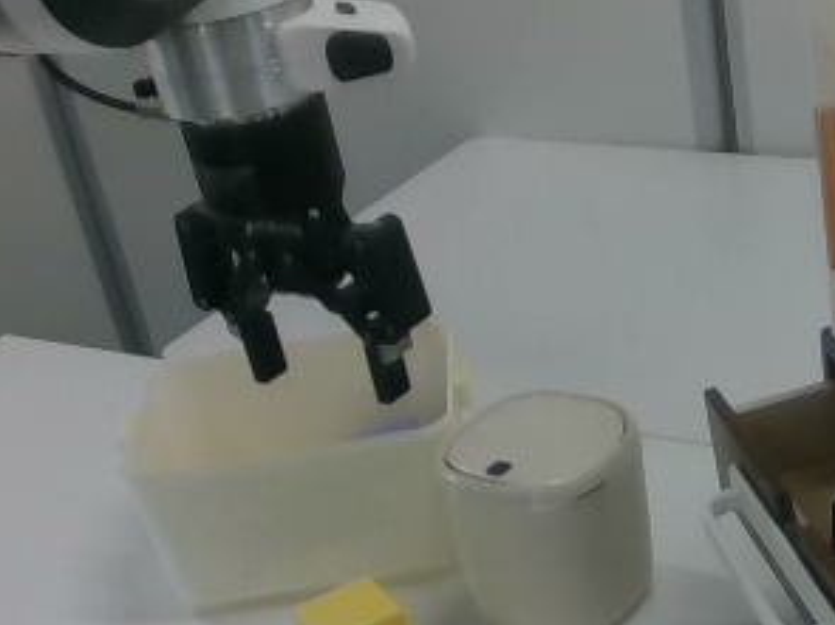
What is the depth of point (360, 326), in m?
0.91
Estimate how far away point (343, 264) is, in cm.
91.6
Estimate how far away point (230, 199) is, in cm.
87.2
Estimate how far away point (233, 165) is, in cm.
86.0
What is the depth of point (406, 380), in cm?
93.4
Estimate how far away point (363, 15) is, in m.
0.85
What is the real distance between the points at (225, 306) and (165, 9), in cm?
22.6
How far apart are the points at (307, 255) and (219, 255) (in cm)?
8.2
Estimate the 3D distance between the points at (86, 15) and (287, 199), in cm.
15.7
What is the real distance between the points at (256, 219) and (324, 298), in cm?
5.5
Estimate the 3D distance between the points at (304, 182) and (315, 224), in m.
0.02
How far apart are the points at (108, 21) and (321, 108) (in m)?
0.15
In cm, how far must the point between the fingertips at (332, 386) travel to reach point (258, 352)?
4.8
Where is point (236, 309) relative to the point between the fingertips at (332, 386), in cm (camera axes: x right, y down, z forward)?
-5.1, -4.1, -1.2
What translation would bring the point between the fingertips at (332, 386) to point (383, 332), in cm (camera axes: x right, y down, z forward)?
3.8, -2.4, -5.6
